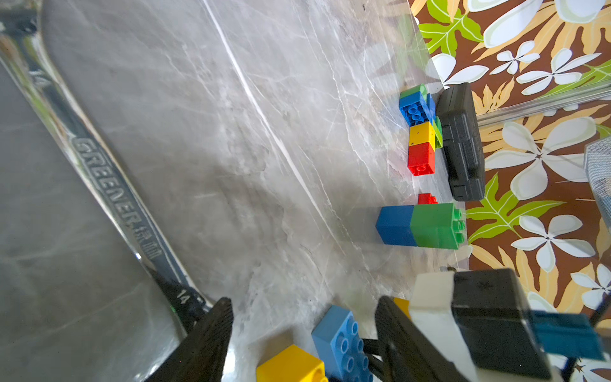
A tight bounding box around the green brick at (438,224) must grow to also include the blue brick at (338,343). Which side edge has to be pushed outward, the right or left one?
a) right
b) left
b

Should someone who says the green brick at (438,224) appears right of the gripper in the wrist camera view be corrected?
a) yes
b) no
b

